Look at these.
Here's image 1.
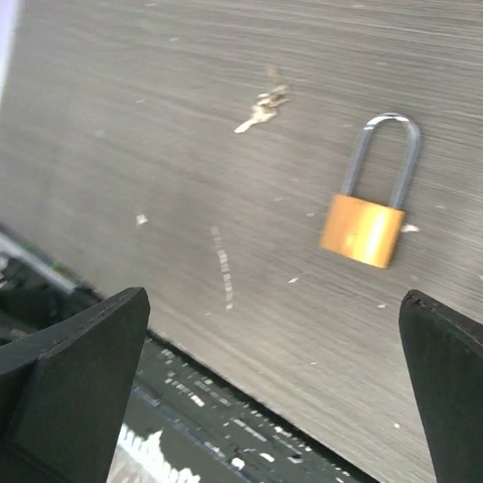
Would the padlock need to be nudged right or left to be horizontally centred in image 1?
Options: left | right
left
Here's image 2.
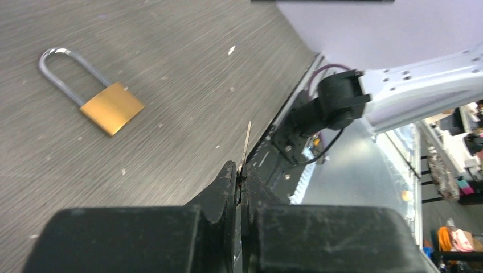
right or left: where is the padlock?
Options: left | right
left
